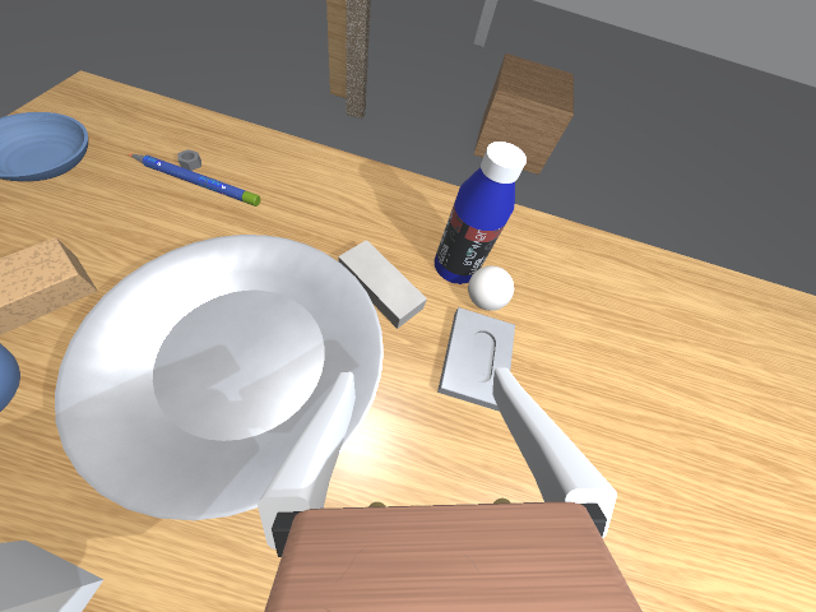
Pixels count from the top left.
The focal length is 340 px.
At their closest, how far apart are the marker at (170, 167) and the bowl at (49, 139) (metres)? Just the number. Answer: 0.03
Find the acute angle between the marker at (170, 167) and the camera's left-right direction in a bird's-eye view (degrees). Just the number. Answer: 18
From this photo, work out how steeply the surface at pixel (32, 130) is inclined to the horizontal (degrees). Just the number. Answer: 45
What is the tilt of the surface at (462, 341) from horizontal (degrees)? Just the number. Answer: 0
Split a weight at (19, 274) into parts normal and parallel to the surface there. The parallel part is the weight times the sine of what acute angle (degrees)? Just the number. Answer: 0
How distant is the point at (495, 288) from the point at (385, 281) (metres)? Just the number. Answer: 0.10
